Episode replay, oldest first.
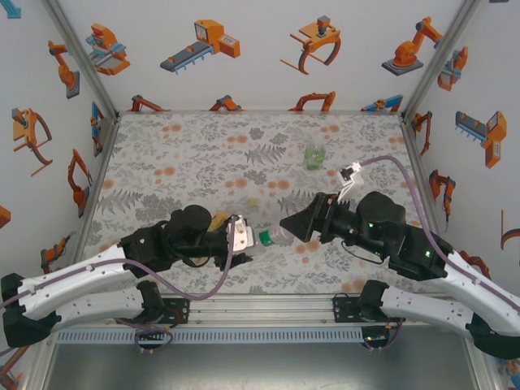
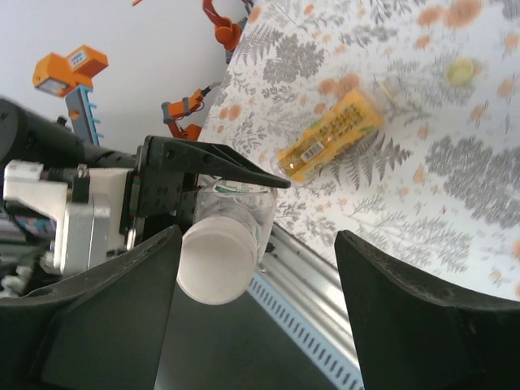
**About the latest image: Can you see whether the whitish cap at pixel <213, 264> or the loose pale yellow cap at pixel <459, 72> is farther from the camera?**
The loose pale yellow cap is farther.

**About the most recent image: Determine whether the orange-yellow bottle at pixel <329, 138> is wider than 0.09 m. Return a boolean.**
false

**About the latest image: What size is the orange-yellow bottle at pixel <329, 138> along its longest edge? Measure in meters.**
0.160 m.

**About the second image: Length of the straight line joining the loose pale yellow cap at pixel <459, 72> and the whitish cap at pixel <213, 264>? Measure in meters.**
Looks like 0.410 m.

